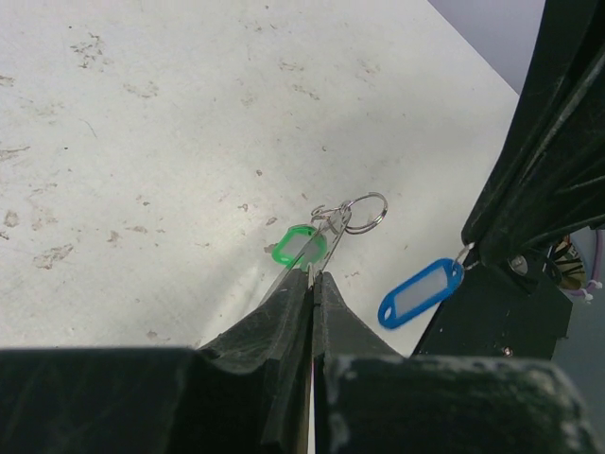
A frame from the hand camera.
What's the range from the camera to the spot at [287, 199] (inches)?
13.6
How far off is the spot at [588, 183] from whoever took this picture (inches)?
5.8
What's the camera's distance to the spot at [179, 207] (inches)?
11.8
The spot at [269, 139] — depth (inches)?
14.4
The spot at [37, 274] — depth (inches)?
9.6
So how far away from us is the spot at [87, 215] in this picture (inches)?
10.7
How far apart, point to point, are the spot at [87, 215] and the spot at [275, 370] (inches)?
9.7
Measure how far the spot at [269, 139] and the spot at [287, 199] are from each other. Measure in inches.
2.4
